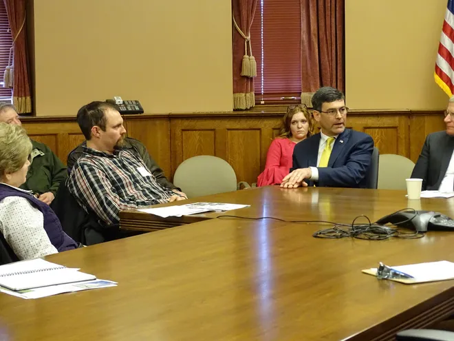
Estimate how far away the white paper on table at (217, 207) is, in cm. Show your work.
Opposite edges: (186, 204), (248, 207)
True span ≈ 29.7 cm
Span in pixels = sqrt((248 - 186)^2 + (207 - 204)^2) = 62 px
Focal length ≈ 660 px
Depth = focal length * true span / span in pixels = 660 * 29.7 / 62 = 316.2 cm
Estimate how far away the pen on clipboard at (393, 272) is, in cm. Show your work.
Opposite edges: (379, 262), (414, 277)
True span ≈ 9.8 cm
Span in pixels = sqrt((414 - 379)^2 + (277 - 262)^2) = 38 px
Depth = focal length * true span / span in pixels = 660 * 9.8 / 38 = 170.2 cm
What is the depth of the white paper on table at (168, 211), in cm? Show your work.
Opposite edges: (137, 209), (208, 211)
True span ≈ 32.6 cm
Span in pixels = sqrt((208 - 137)^2 + (211 - 209)^2) = 71 px
Depth = focal length * true span / span in pixels = 660 * 32.6 / 71 = 303.0 cm
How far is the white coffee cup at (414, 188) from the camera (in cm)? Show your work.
Opposite edges: (414, 178), (414, 199)
True span ≈ 10.6 cm
Span in pixels = 199 - 178 = 21 px
Depth = focal length * true span / span in pixels = 660 * 10.6 / 21 = 333.1 cm
